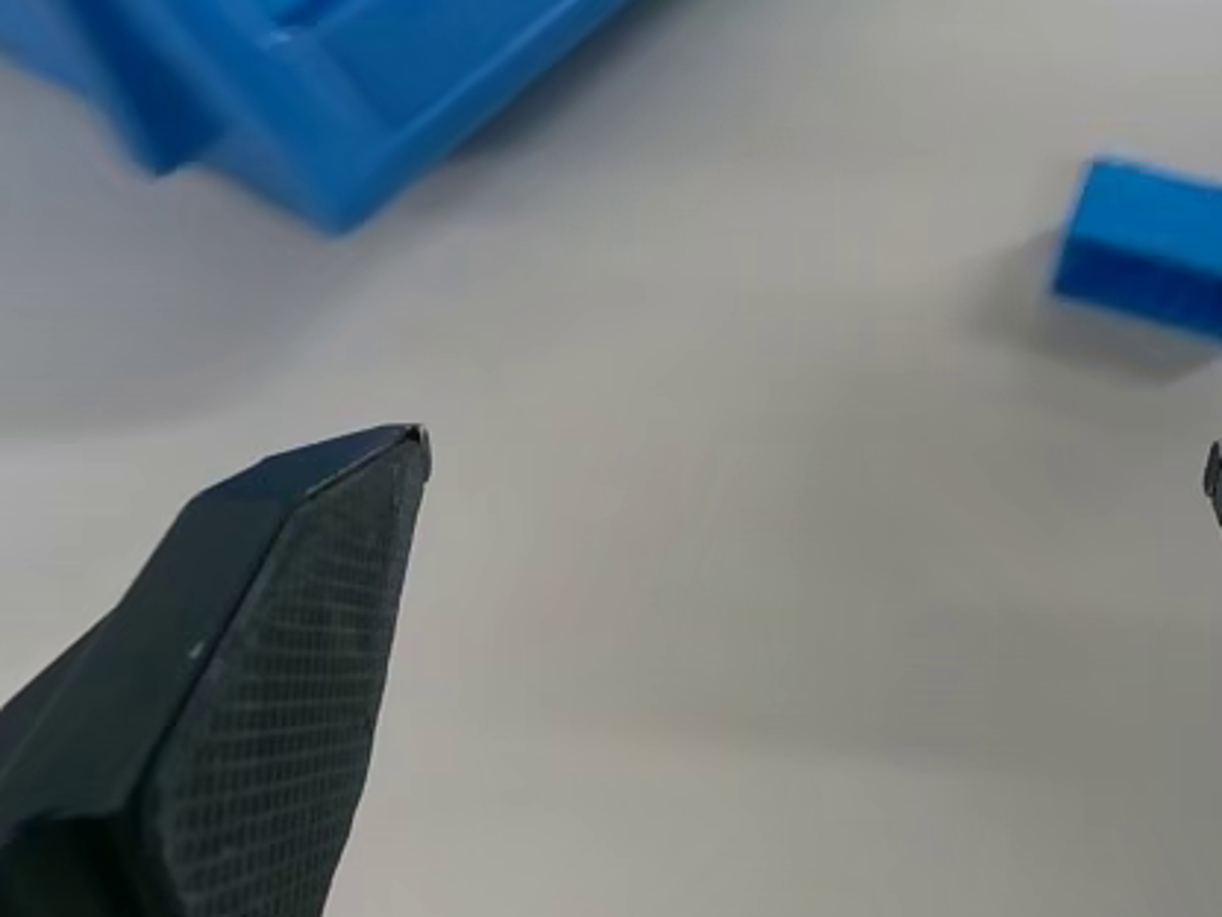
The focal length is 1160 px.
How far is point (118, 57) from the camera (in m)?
0.181
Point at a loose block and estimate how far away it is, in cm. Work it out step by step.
Pixel: (1173, 248)
Edges: (1147, 321), (1188, 177)
Apparent span = √((1188 - 1147)² + (321 - 177)²) = 150 px
True span ≈ 2.4 cm
Depth = focal length · true span / apparent span = 1160 · 2.4 / 150 = 18.6 cm
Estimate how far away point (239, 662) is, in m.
0.065
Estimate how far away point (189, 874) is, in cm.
6.0
